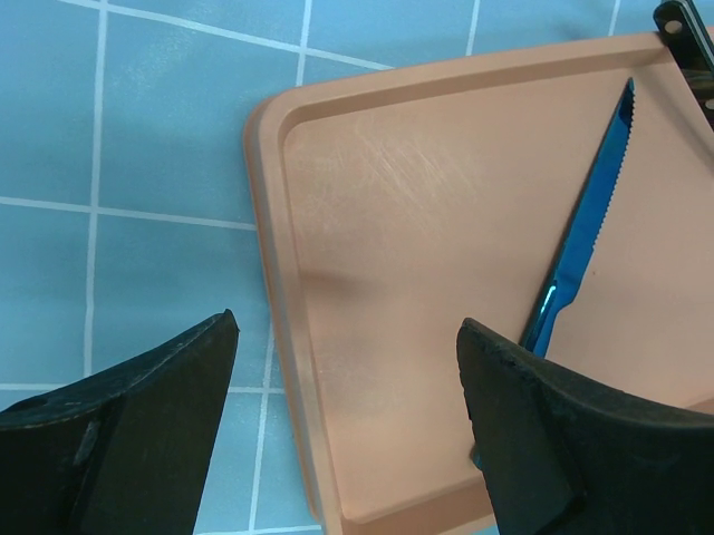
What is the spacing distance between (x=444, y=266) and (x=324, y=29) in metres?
0.123

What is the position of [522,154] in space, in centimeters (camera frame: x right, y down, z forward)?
(8.6, -5.8, 21.6)

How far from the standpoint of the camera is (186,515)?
4.25 inches

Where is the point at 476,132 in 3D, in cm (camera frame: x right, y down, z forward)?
(6.1, -6.6, 20.9)

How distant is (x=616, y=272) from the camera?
241mm

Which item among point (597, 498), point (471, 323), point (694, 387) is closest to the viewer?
point (597, 498)

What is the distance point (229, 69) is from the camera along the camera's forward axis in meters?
0.189

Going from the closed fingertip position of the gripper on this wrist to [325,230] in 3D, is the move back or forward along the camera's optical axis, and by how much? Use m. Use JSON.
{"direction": "forward", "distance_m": 0.048}

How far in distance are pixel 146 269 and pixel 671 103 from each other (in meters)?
0.282

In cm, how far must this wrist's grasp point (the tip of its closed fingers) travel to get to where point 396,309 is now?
6.9

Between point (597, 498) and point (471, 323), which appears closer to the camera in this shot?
point (597, 498)

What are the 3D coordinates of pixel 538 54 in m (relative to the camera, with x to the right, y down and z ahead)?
(0.083, -0.095, 0.190)

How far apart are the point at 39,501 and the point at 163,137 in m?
0.160

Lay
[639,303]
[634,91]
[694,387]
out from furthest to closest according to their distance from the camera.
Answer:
[694,387]
[639,303]
[634,91]

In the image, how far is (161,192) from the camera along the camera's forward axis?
0.626ft

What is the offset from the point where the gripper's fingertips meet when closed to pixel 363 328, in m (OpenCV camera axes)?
(0.009, 0.009, 0.061)

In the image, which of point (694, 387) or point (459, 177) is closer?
point (459, 177)

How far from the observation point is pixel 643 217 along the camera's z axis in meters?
0.240

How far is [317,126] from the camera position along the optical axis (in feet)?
0.622

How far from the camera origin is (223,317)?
0.142 metres

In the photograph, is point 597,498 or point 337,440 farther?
point 337,440

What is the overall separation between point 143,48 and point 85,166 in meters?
0.055

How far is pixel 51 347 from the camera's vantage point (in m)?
0.191

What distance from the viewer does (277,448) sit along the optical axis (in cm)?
22.7

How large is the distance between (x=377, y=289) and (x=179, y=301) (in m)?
0.092

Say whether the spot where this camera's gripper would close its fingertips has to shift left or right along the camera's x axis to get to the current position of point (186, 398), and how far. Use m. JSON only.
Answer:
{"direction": "left", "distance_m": 0.038}

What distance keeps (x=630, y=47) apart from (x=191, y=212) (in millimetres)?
221
